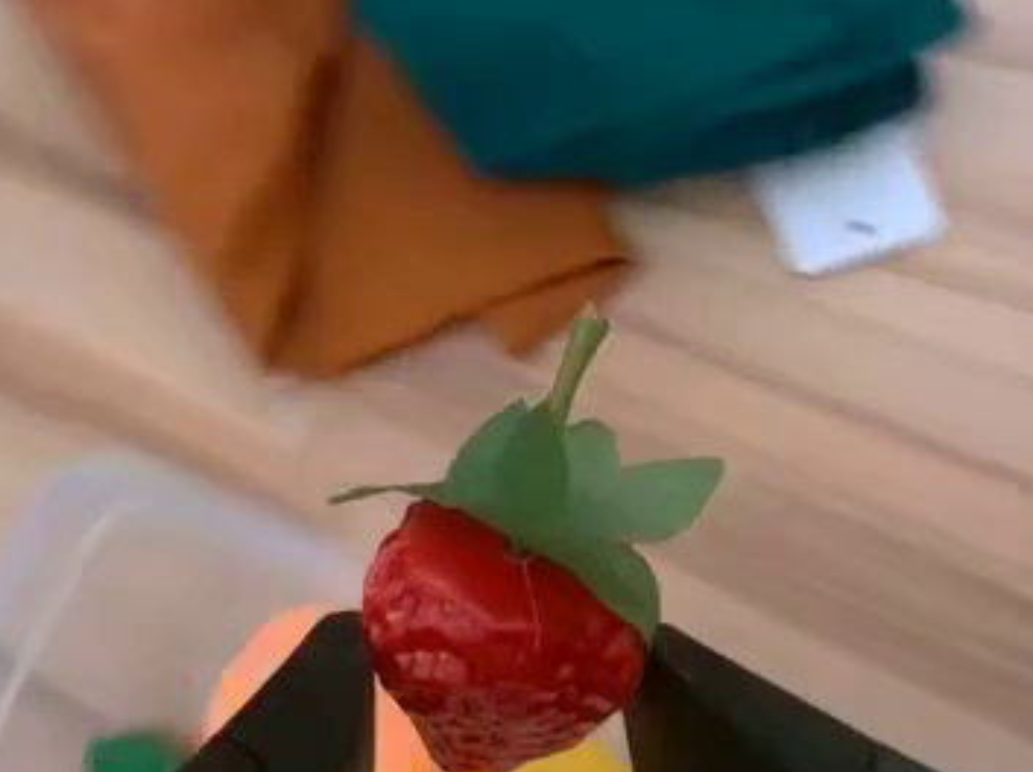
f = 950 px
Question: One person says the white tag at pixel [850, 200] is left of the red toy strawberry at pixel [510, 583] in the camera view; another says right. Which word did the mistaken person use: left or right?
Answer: left

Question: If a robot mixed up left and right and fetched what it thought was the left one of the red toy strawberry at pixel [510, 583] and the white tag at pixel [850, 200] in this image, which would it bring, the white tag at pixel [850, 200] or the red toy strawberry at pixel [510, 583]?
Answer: the white tag

